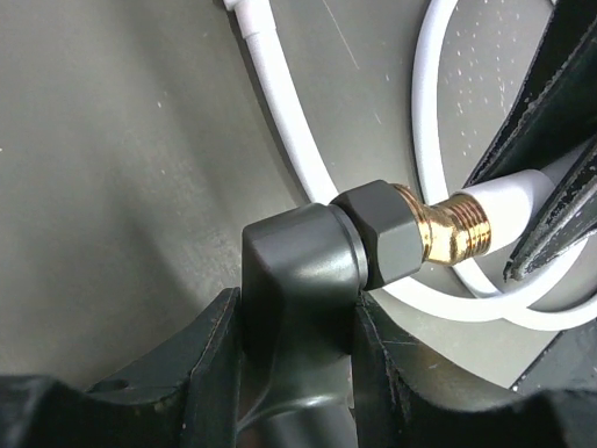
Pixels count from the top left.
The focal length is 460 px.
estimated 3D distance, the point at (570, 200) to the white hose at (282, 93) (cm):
12.6
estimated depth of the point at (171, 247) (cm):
19.7
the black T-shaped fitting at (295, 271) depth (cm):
11.1
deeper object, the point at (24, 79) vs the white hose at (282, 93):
white hose at (282, 93)
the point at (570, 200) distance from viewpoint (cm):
13.0
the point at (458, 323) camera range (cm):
30.7
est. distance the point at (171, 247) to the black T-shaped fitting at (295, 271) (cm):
10.2
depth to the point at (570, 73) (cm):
13.0
